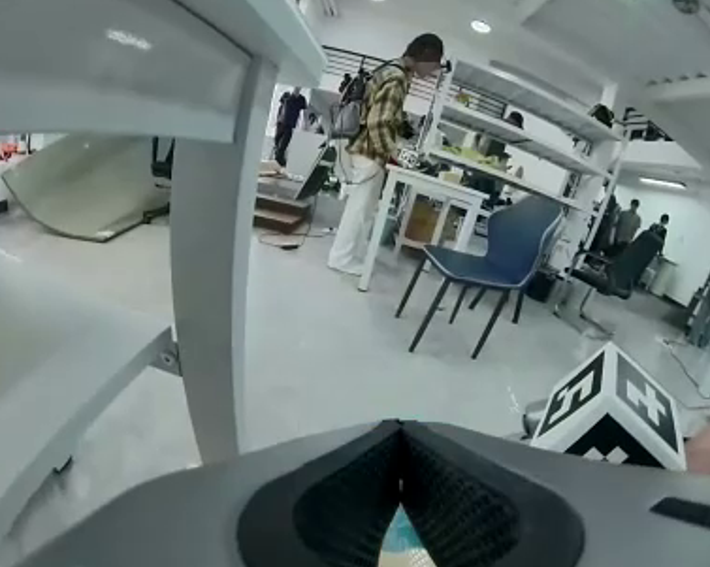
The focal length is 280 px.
What is the depth separation between pixel 230,313 and pixel 368,324, the farther of the two?
[A] 3180 mm
[B] 764 mm
[C] 1977 mm
[D] 1229 mm
Answer:
D
depth from camera for pixel 548,117
[A] 1279 mm
[B] 377 mm
[C] 694 mm
[D] 2355 mm
Answer:
D
depth of pixel 501,319
[A] 3083 mm
[B] 1883 mm
Answer:
B
Give me the depth of pixel 381,407.
[A] 946 mm
[B] 502 mm
Answer:
A
What is the distance between the camera and pixel 234,138?
[A] 162 mm
[B] 488 mm
[C] 282 mm
Answer:
A
How far is pixel 548,117 to pixel 230,313?
[A] 3523 mm
[B] 2010 mm
Answer:
A
How far is it from pixel 501,319 over to pixel 381,407?
[A] 930 mm
[B] 1363 mm
Answer:
B
